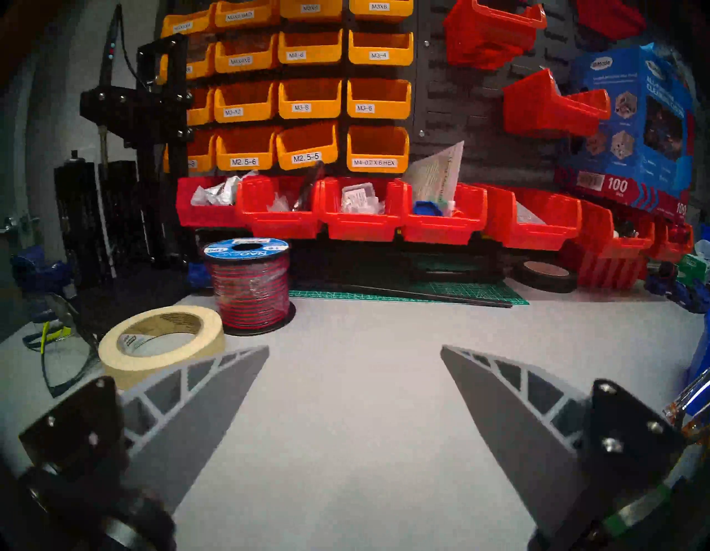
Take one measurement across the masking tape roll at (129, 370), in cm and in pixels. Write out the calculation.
Physical size ≈ 11.0 cm
Edges: (102, 363), (219, 317)
Size in pixels = √((219 − 102)² + (363 − 317)²) = 126 px
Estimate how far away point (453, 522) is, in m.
0.12
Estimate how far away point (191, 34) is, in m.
0.33
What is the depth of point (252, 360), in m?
0.10
